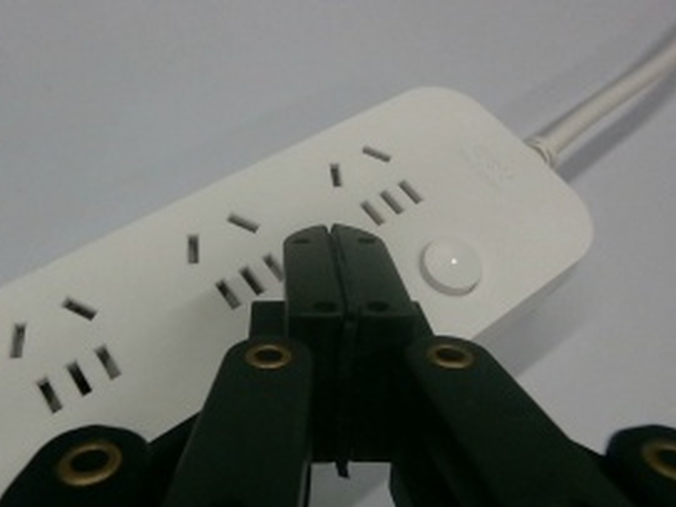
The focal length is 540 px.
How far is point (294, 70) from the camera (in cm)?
20.7
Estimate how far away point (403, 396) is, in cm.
7.8
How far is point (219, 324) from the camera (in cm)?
11.8
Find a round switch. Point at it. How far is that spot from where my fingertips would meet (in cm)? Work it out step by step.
Where the fingertips would meet: at (339, 308), depth ≈ 11.2 cm
Round switch: at (451, 254), depth ≈ 13.1 cm
Ahead = object depth - fingertip depth = 13.1 - 11.2 = 1.9 cm
Right of the fingertips ≈ 2.9 cm
Down from the fingertips ≈ -1.3 cm
Straight-line distance = sqrt(ahead^2 + right^2 + down^2) = sqrt(1.9^2 + 2.9^2 + (-1.3)^2) = 3.7 cm
